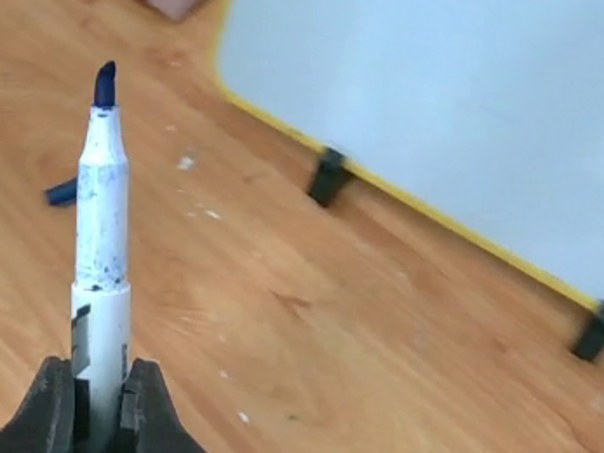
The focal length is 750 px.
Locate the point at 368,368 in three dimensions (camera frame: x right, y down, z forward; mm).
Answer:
(34, 77, 416)

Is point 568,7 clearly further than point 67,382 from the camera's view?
Yes

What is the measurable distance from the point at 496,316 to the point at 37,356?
0.258 metres

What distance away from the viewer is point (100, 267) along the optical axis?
0.375 ft

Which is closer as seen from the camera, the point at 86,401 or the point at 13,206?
the point at 86,401

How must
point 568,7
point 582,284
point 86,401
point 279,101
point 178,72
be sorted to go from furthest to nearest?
point 178,72 → point 279,101 → point 582,284 → point 568,7 → point 86,401

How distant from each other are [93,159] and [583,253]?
0.337 m

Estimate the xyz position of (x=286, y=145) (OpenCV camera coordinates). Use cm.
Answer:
(-1.2, -5.0, 47.9)

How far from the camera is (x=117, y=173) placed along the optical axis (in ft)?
0.373

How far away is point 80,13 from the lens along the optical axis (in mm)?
533

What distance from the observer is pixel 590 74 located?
0.377 metres

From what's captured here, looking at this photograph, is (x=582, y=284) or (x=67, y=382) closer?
(x=67, y=382)

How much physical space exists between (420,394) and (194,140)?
0.680ft

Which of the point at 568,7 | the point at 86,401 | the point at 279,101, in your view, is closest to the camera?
the point at 86,401

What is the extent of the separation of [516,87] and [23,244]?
0.953 feet

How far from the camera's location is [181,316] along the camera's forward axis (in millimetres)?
429

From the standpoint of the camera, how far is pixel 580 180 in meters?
0.396

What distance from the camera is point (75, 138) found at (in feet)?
1.593

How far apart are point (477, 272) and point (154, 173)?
0.200m

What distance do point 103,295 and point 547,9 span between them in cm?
31.2

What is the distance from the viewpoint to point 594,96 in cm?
38.0

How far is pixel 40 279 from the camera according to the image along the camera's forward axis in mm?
440

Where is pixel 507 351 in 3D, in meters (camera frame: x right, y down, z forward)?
(0.104, 0.066, 0.420)
